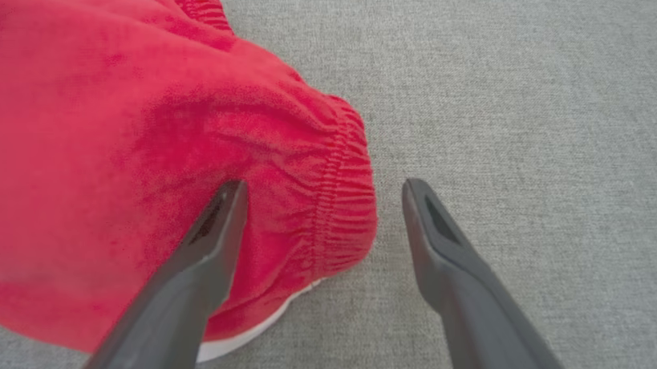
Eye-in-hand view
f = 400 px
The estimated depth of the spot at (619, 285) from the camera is 135 mm.
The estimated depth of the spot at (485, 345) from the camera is 67 mm.
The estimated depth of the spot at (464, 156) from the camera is 154 mm.
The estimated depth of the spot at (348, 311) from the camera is 131 mm.
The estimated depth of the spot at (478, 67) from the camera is 174 mm.
